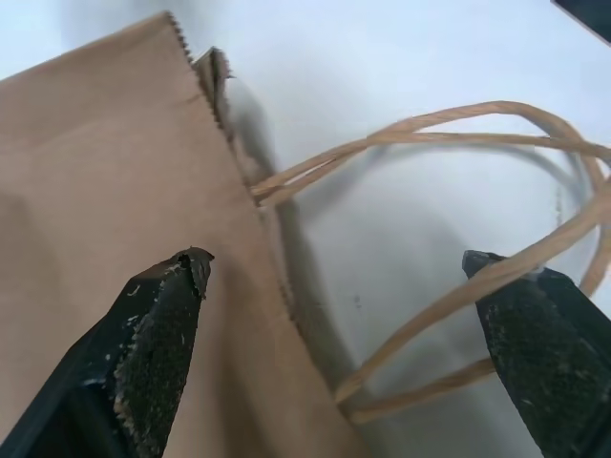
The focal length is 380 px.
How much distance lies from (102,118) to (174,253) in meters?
0.054

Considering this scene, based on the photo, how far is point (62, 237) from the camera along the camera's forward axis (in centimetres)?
11.8

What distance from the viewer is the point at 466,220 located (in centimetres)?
12.1

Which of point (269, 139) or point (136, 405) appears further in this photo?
point (269, 139)

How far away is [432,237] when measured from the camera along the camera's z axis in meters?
0.122

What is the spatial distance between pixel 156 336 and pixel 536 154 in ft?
0.394

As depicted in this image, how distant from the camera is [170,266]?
8.2 centimetres

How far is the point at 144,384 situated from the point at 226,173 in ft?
0.235

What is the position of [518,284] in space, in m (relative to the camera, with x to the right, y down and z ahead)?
(0.043, 0.011, 0.075)

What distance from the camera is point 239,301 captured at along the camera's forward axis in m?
0.108

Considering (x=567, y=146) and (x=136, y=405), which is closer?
(x=136, y=405)

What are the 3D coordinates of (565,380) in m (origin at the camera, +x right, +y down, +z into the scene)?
(0.044, 0.025, 0.063)

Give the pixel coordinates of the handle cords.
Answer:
(429, 133)

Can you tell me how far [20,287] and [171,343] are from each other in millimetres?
78

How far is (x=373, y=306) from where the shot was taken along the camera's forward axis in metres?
0.119

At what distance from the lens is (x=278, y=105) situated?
6.03 inches

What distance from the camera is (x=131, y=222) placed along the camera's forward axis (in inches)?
4.51

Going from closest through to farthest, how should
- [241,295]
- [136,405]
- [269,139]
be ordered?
[136,405]
[241,295]
[269,139]
